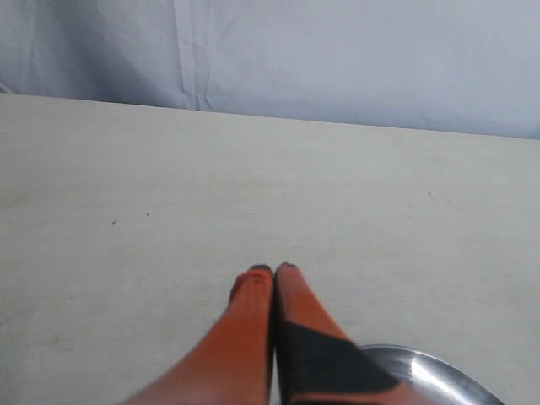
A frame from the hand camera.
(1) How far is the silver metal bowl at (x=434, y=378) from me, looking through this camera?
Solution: approx. 38.4 cm
